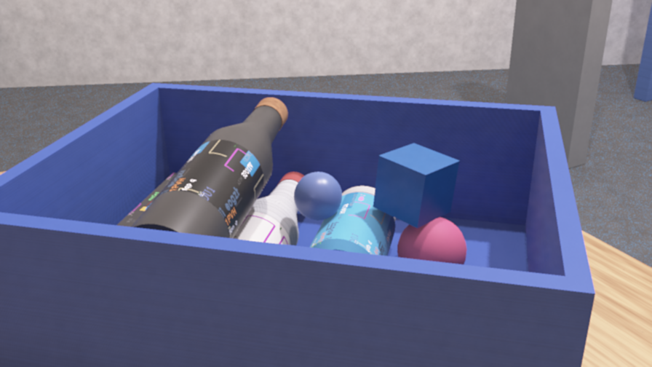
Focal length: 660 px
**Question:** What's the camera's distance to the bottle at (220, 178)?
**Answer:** about 46.2cm

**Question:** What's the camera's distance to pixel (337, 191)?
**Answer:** about 52.8cm

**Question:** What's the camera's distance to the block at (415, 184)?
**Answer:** about 50.6cm

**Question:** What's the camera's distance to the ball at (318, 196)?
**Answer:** about 52.0cm

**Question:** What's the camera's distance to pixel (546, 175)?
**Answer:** about 48.4cm

